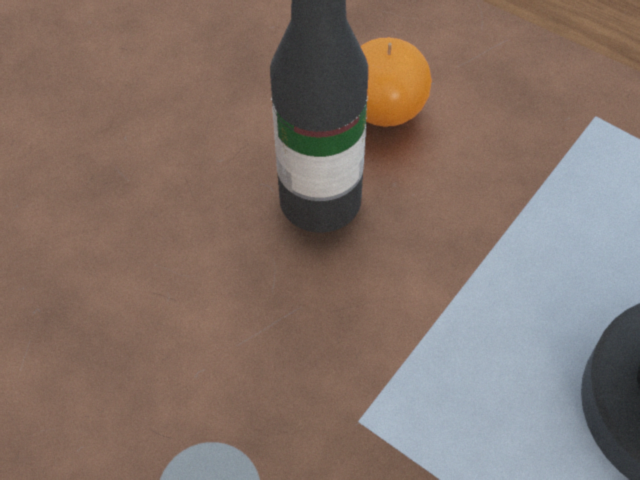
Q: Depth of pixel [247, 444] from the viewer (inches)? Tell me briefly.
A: Roughly 23.4 in from the viewpoint.
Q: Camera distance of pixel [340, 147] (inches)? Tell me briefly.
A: Roughly 23.6 in from the viewpoint.
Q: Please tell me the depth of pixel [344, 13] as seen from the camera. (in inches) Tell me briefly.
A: Close to 20.9 in.
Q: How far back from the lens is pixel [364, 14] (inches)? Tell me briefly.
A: It's roughly 31.2 in from the lens.
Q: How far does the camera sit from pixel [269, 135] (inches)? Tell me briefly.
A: Approximately 28.5 in.
